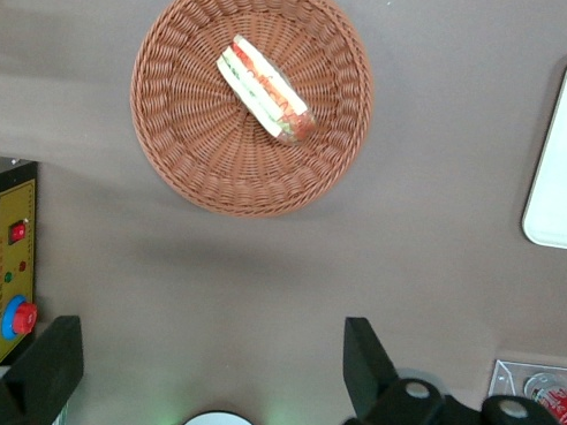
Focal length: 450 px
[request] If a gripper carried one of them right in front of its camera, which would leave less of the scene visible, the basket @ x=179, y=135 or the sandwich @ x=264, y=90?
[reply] the basket
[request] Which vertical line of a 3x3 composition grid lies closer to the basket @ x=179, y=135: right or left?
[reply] left
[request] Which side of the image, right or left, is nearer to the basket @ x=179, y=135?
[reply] left
